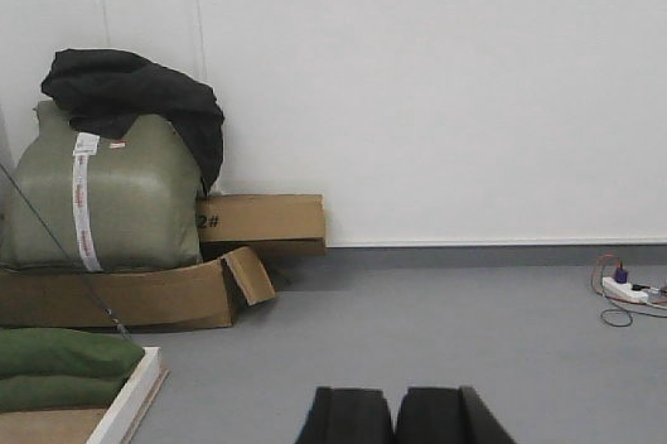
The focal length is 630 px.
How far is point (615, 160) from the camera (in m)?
2.606
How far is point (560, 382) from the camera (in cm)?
187.1
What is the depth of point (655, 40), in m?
2.432
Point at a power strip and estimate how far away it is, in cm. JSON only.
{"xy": [617, 290], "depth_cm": 247.4}
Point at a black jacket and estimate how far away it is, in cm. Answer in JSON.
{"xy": [105, 88], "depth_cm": 213.7}
